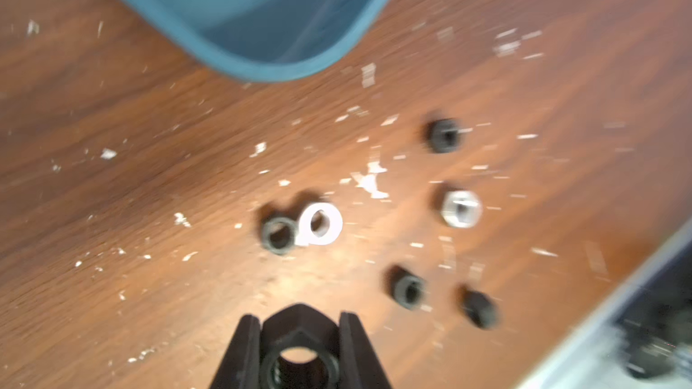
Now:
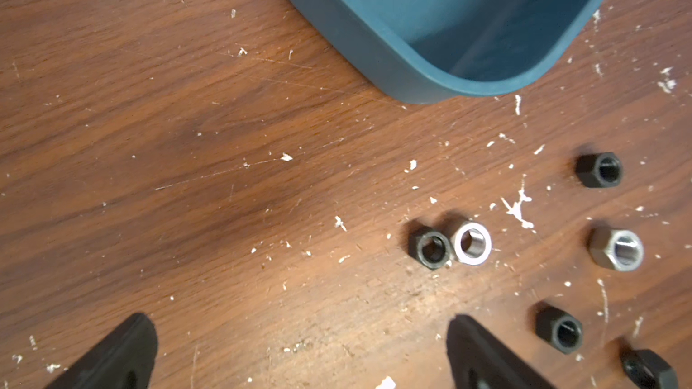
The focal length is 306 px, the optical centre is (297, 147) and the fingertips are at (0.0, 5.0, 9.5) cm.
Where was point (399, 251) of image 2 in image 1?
[251, 240]
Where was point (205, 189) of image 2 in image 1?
[3, 202]
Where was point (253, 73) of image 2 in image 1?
[52, 55]
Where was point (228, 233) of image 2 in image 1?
[43, 249]
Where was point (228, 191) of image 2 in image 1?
[36, 201]
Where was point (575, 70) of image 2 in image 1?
[425, 36]
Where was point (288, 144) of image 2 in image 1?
[109, 138]
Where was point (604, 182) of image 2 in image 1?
[446, 148]
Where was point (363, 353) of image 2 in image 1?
[219, 346]
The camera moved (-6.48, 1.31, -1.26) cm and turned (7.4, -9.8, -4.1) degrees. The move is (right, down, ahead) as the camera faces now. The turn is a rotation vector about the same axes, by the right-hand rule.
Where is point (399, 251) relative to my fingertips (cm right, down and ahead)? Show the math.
In image 1: (251, 240)
Lens distortion: small
Corrected for the turn = (251, 240) rotated by (-7.4, 9.8, 4.1) degrees = (295, 282)
Parallax in x = 295 - 399 = -104 px
Pixels from centre = 295 - 297 = -2 px
Depth = (focal length * move right - pixels from centre * move ahead) / parallax = (306 * (-6.48) - (-2) * (-1.26)) / (-104) = (-1982.88 - 2.52) / (-104) = -1985.4 / (-104) = 19.1 cm
Right of the camera ~ 6.4 cm
Down from the camera ~ 6.0 cm
Offset = (right, down, depth) - fingertips = (6.4, 6.0, 19.1) - (0.0, 5.0, 9.5) = (6.4, 1.0, 9.6) cm
Between the fingers? no
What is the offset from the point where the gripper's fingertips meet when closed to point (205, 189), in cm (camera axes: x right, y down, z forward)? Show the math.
In image 1: (3, 202)
Lens distortion: small
Corrected for the turn = (3, 202) rotated by (-7.4, 9.8, 4.1) degrees = (81, 216)
Parallax in x = 81 - 205 = -124 px
Pixels from centre = 81 - 297 = -216 px
Depth = (focal length * move right - pixels from centre * move ahead) / parallax = (306 * (-6.48) - (-216) * (-1.26)) / (-124) = (-1982.88 - 272.16) / (-124) = -2255.04 / (-124) = 18.2 cm
Right of the camera ~ -5.4 cm
Down from the camera ~ 2.3 cm
Offset = (right, down, depth) - fingertips = (-5.4, 2.3, 18.2) - (0.0, 5.0, 9.5) = (-5.4, -2.7, 8.7) cm
Between the fingers? no
